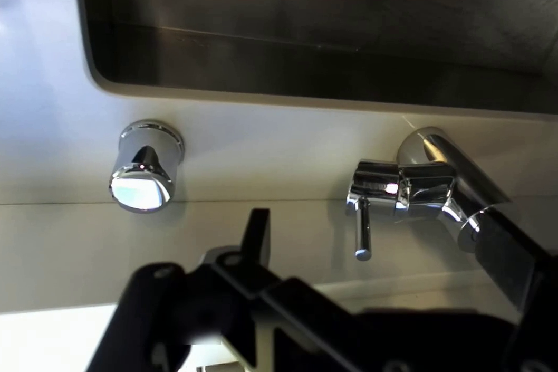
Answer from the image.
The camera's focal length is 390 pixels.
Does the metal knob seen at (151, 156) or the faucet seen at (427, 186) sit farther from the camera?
The faucet.
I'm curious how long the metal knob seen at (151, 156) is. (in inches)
About 2.7 inches.
